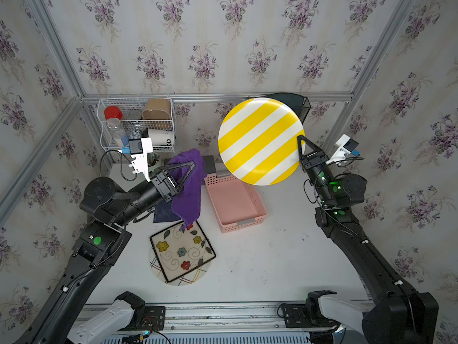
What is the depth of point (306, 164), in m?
0.58
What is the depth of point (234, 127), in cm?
63.1
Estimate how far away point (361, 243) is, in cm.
49.6
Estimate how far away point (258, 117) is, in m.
0.64
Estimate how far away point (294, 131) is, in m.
0.64
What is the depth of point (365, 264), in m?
0.46
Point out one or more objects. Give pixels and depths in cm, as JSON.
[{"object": "yellow striped round plate", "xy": [258, 139], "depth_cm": 63.8}, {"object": "purple cloth", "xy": [191, 192], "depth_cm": 50.7}, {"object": "round plaid plate", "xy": [194, 275], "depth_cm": 83.3}, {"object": "square floral plate", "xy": [178, 252], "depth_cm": 87.8}, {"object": "brown paper box", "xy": [155, 109], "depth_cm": 89.5}, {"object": "white cylindrical can", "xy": [163, 138], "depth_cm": 94.8}]
